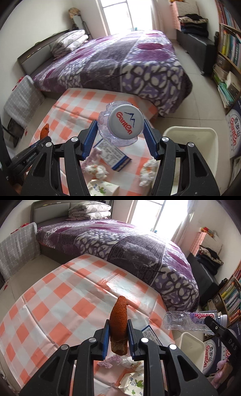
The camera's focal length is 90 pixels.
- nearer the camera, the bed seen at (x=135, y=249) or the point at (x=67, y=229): bed seen at (x=135, y=249)
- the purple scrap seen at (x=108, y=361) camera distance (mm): 189
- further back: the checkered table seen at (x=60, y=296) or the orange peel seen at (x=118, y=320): checkered table
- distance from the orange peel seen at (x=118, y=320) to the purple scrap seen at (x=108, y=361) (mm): 154
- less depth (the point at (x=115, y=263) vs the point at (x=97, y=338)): point at (x=97, y=338)
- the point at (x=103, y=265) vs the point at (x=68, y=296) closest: point at (x=68, y=296)
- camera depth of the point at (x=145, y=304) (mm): 325
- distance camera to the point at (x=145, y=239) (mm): 596
